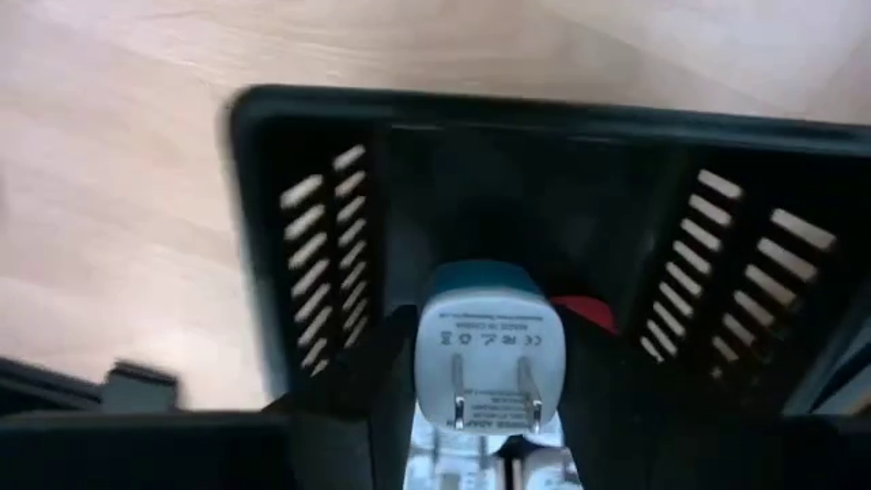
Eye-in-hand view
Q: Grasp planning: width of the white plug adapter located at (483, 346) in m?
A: 0.030
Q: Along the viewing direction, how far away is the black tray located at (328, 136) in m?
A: 0.098
